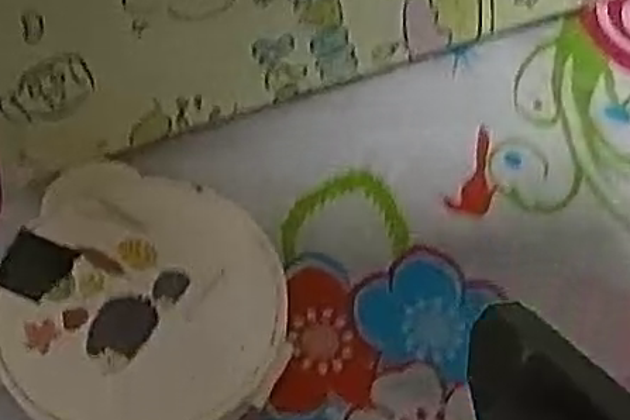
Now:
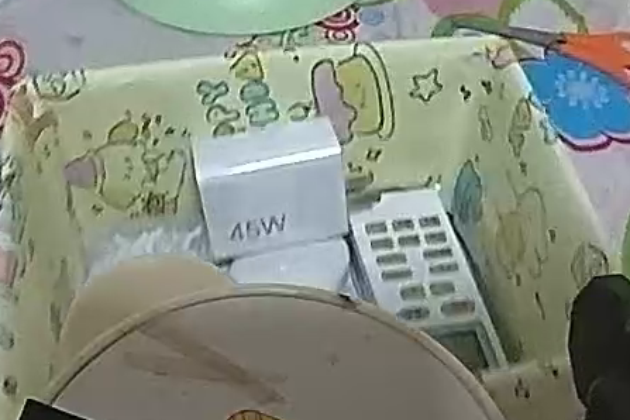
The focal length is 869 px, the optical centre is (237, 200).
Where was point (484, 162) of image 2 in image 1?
out of view
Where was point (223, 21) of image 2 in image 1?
out of view
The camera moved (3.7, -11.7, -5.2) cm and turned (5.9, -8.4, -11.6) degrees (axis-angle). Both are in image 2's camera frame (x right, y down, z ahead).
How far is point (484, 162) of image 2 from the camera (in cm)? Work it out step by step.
Same point in image 1: out of view, so can't triangulate
Depth ≈ 34.6 cm
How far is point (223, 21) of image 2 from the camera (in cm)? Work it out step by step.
Same point in image 1: out of view, so can't triangulate
Depth ≈ 49.2 cm
